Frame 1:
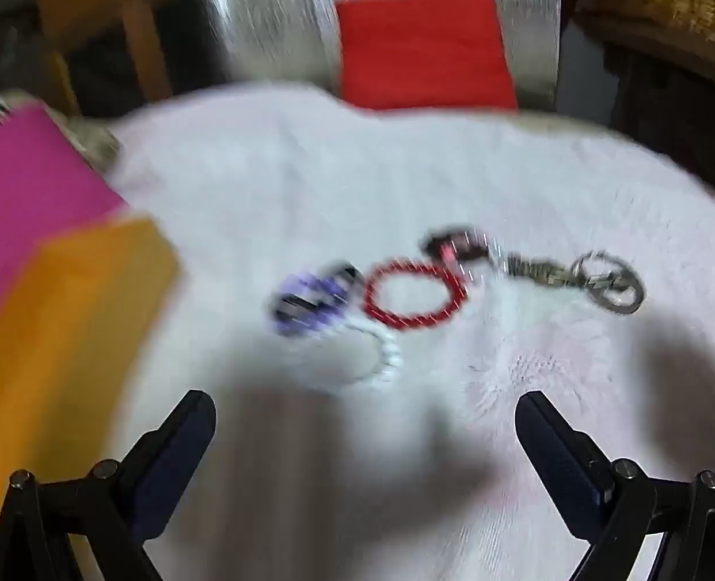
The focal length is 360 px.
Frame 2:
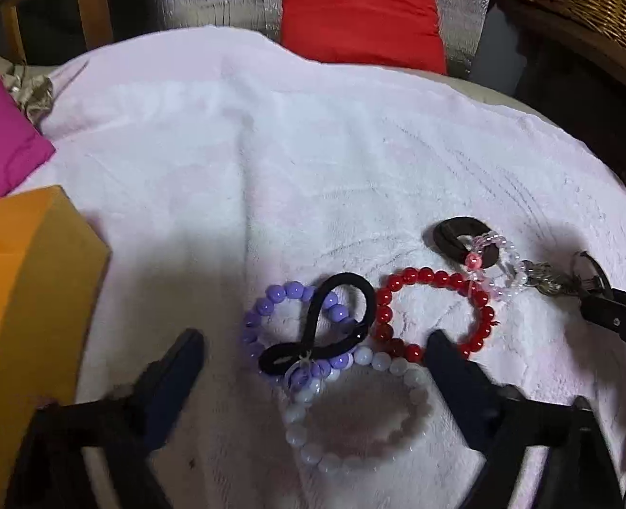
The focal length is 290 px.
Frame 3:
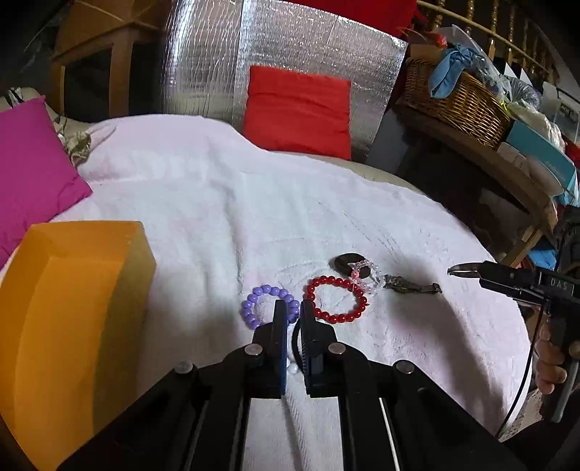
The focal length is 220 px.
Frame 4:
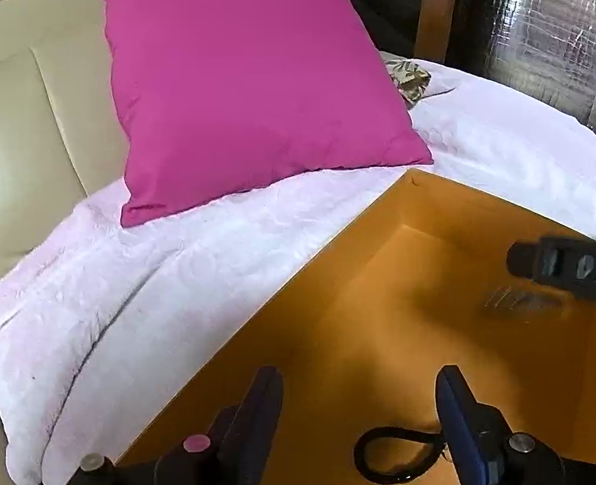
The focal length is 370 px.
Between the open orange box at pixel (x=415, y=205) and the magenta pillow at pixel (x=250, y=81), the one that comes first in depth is the open orange box.
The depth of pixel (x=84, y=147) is 37.3 cm.
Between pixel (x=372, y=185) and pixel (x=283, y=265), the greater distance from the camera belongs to pixel (x=372, y=185).
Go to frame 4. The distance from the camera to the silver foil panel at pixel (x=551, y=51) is 70.2 cm.
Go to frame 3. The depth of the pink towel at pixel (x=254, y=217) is 31.5 cm.
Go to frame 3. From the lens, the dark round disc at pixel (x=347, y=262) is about 26.5 cm away.
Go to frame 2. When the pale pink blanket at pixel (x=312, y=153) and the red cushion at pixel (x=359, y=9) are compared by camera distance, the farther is the red cushion.
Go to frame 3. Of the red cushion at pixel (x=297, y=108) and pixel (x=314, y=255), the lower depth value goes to pixel (x=314, y=255).
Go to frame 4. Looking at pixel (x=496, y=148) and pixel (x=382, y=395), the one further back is pixel (x=496, y=148).
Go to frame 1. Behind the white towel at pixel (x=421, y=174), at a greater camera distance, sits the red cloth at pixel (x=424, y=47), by 28.3 cm.
